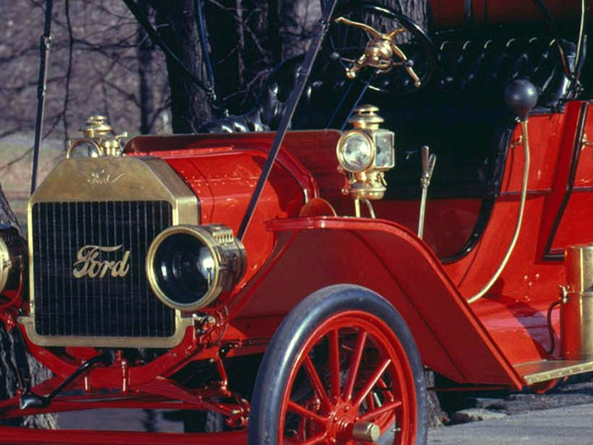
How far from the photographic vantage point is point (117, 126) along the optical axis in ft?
104

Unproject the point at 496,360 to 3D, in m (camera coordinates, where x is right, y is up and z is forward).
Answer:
(0.72, -0.50, 6.61)

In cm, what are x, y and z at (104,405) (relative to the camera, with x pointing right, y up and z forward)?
(-67, -64, 647)

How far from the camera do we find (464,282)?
713cm

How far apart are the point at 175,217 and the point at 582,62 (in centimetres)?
223

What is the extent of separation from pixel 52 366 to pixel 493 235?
181cm

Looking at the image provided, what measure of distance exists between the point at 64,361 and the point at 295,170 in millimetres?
1100

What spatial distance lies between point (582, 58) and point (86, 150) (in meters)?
2.23

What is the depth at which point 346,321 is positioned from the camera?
607 cm

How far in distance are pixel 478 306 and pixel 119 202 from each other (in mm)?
1592

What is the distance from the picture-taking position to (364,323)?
20.3ft

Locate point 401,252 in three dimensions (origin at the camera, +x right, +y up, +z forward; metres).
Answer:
(0.36, -0.10, 6.31)

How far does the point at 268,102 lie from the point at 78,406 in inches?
83.6

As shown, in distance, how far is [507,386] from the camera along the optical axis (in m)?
6.79

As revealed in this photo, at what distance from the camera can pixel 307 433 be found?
629 centimetres

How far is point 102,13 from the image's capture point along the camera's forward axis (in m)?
20.9

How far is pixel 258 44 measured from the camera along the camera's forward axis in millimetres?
13688

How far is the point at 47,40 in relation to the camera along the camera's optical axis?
7.10 metres
